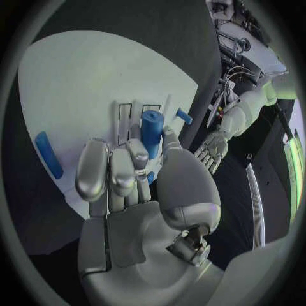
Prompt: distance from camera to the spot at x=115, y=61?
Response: ~7cm.

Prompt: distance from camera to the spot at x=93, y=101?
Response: ~8cm.

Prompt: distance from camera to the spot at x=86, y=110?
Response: ~8cm.

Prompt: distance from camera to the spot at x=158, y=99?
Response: ~16cm.

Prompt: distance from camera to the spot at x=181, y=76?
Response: ~16cm.

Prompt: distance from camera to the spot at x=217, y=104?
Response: ~116cm.

